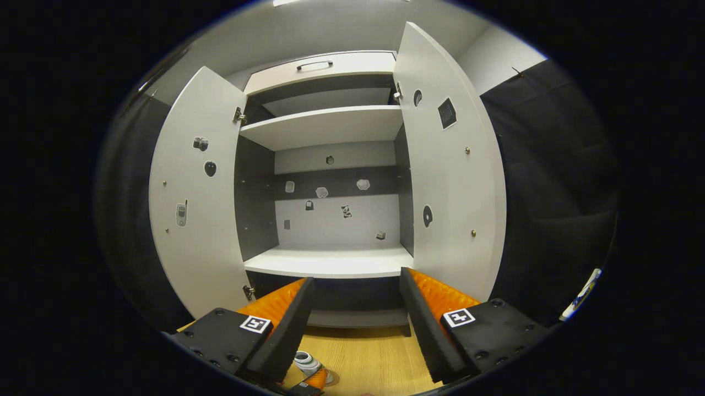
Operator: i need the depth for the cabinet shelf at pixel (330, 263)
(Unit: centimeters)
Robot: 47.5cm.
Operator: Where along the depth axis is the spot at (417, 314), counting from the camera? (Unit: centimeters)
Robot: 8.3cm.
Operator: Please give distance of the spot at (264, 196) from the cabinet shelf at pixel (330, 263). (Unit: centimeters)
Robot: 36.7cm.
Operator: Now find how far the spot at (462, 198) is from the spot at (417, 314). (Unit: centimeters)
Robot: 14.6cm.
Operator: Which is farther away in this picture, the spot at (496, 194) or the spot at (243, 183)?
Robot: The spot at (243, 183).
